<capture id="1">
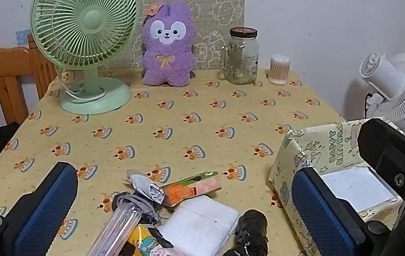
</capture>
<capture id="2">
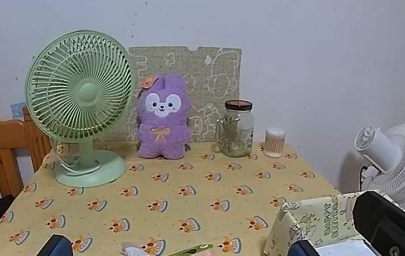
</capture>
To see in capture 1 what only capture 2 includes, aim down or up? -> up
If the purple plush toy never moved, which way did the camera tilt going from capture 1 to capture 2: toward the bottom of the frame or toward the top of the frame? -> toward the top of the frame
